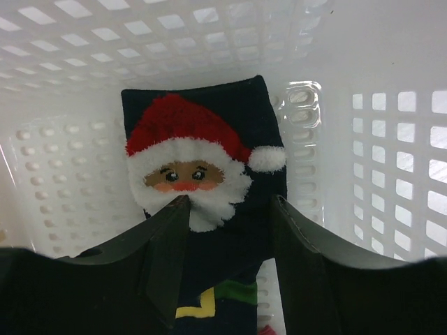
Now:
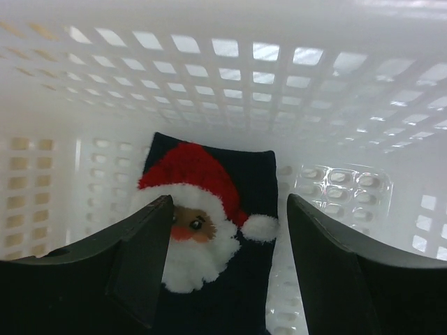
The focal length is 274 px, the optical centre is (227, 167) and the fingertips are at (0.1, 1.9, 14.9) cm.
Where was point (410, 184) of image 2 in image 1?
[339, 87]
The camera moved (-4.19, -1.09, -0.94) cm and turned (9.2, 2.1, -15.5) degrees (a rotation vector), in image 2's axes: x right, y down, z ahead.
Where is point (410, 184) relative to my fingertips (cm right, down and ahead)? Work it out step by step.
Match in image 1: (339, 87)
Lens distortion: small
With the camera's turn undone = (339, 87) rotated by (-9.2, -2.1, 15.5) degrees = (336, 163)
Disparity in x = 336 − 410 = -74 px
Pixels from centre = 336 − 227 = 109 px
Depth = (focal length × move right − pixels from centre × move ahead) ÷ disparity = (274 × (-4.19) − 109 × (-0.94)) ÷ (-74) = (-1148.06 − (-102.46)) ÷ (-74) = -1045.6 ÷ (-74) = 14.1 cm
Right of the camera = (x − centre x) × depth ÷ focal length = (410 − 227) × 14.1 ÷ 274 = 9.4 cm
Down from the camera = (y − centre y) × depth ÷ focal length = (184 − 167) × 14.1 ÷ 274 = 0.9 cm
From the fingertips = (right, down, depth) − fingertips = (9.4, 0.9, 14.1) − (0.1, 1.9, 14.9) = (9.3, -1.0, -0.8) cm
Would the fingertips close on that exact spot? no
